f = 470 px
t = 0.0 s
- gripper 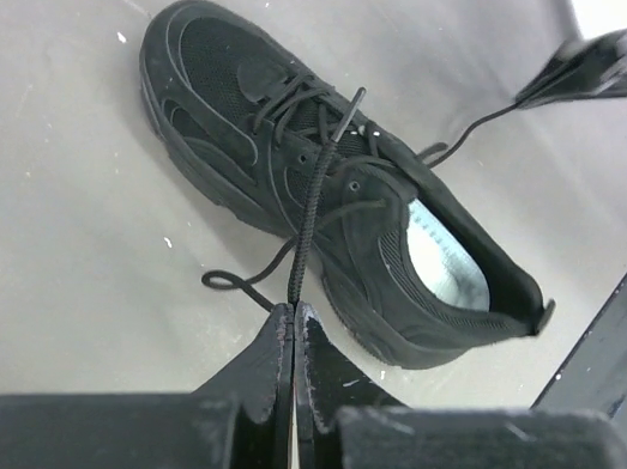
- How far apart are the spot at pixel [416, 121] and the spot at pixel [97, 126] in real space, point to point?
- distance from the spot at pixel [416, 121] to the spot at pixel [97, 126] is roughly 23.4 centimeters
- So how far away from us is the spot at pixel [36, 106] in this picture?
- The depth at the spot at pixel [36, 106] is 27.8 centimeters.
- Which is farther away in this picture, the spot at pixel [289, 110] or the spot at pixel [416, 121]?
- Of the spot at pixel [289, 110] and the spot at pixel [416, 121], the one farther from the camera is the spot at pixel [416, 121].
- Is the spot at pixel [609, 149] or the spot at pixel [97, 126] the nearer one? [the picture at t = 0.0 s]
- Of the spot at pixel [609, 149] and the spot at pixel [97, 126], the one in front from the camera's view is the spot at pixel [97, 126].
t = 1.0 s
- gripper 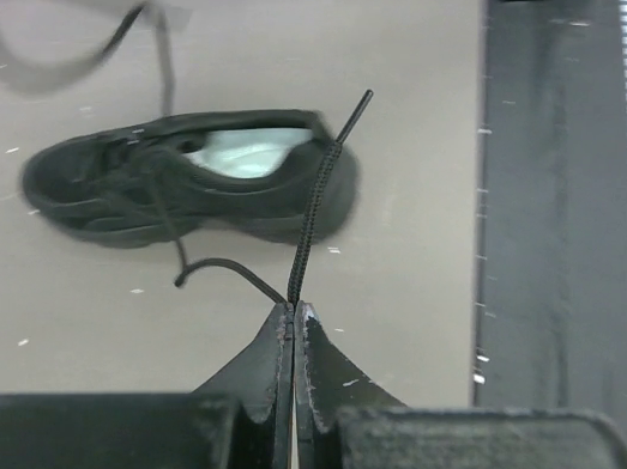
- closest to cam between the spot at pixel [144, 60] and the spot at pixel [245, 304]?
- Measured from the camera, the closer of the spot at pixel [144, 60] and the spot at pixel [245, 304] is the spot at pixel [245, 304].
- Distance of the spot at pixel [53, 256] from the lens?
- The range from the camera to the spot at pixel [53, 256] is 41.9 centimeters.
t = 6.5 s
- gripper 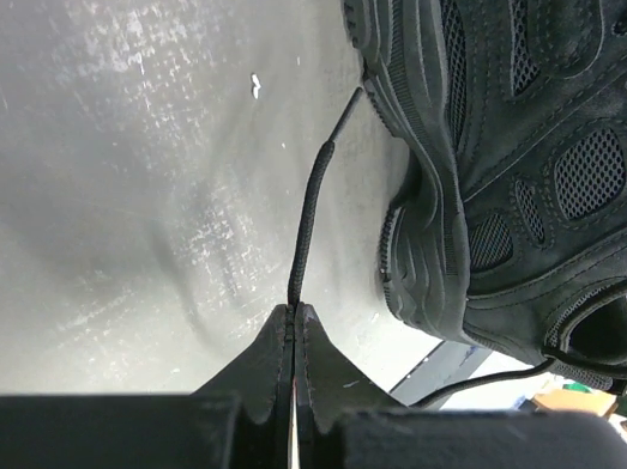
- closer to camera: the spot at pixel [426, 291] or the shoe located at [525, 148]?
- Between the spot at pixel [426, 291] and the shoe located at [525, 148], the lens is nearest to the shoe located at [525, 148].
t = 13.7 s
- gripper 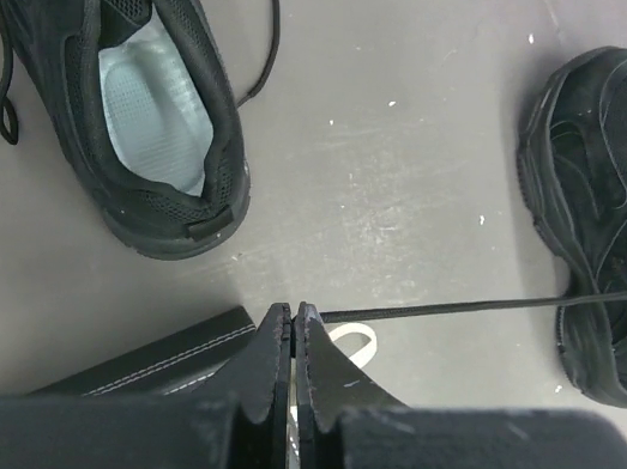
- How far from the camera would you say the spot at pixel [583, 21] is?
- The distance from the camera to the spot at pixel [583, 21] is 36.9 centimeters.
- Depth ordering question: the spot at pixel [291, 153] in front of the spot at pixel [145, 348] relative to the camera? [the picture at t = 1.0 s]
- yes
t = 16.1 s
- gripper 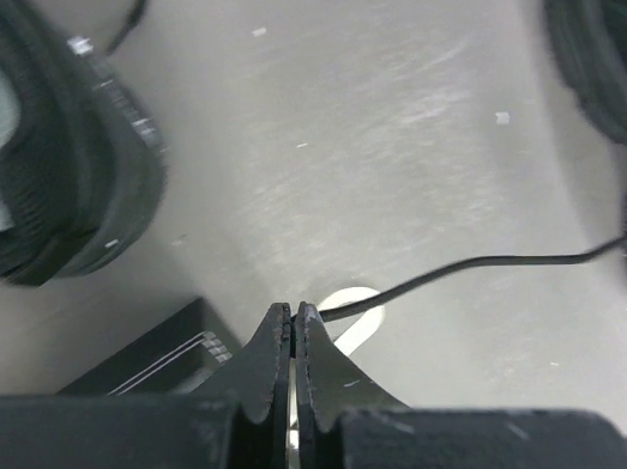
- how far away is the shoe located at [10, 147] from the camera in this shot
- From where the picture was taken, the shoe located at [10, 147] is about 11.9 centimeters away.
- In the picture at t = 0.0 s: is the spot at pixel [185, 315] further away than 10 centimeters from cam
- yes
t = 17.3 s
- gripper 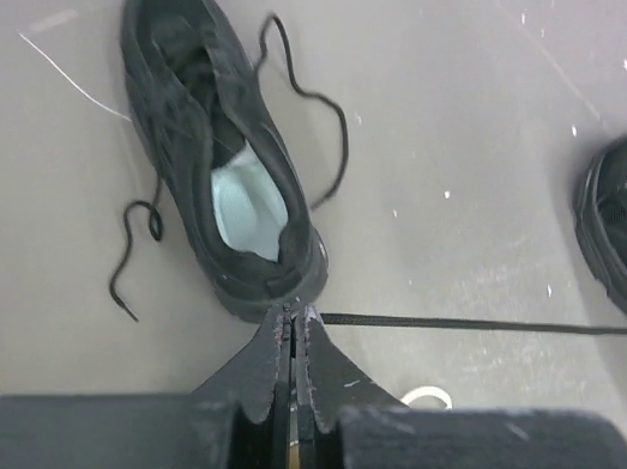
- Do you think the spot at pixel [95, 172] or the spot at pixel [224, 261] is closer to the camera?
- Between the spot at pixel [95, 172] and the spot at pixel [224, 261], the one that comes first in depth is the spot at pixel [224, 261].
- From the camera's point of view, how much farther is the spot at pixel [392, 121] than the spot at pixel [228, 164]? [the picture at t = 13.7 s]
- The spot at pixel [392, 121] sits deeper in the scene than the spot at pixel [228, 164], by 13.6 centimeters.
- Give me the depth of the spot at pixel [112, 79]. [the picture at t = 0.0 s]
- From where the picture was taken, the spot at pixel [112, 79] is about 29.7 centimeters away.
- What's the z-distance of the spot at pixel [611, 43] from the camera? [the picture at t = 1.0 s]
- The camera's distance to the spot at pixel [611, 43] comes out to 40.9 centimeters.
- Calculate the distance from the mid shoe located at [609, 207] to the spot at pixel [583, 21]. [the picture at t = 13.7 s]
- Between the mid shoe located at [609, 207] and the spot at pixel [583, 21], the distance is 15.2 centimeters.
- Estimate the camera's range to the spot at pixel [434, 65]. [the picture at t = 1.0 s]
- The estimated depth of the spot at pixel [434, 65] from the camera is 42.8 centimeters.
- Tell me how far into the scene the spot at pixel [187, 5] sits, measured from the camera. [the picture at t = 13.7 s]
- The spot at pixel [187, 5] has a depth from the camera of 19.6 centimeters.
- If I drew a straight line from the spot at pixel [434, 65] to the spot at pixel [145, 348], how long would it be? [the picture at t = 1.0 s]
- The direct distance between the spot at pixel [434, 65] and the spot at pixel [145, 348] works out to 35.3 centimeters.
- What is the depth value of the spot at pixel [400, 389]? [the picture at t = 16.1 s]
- Looking through the camera, the spot at pixel [400, 389] is about 30.2 centimeters away.
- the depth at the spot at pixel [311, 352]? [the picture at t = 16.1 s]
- The camera sees the spot at pixel [311, 352] at a depth of 10.0 centimeters.
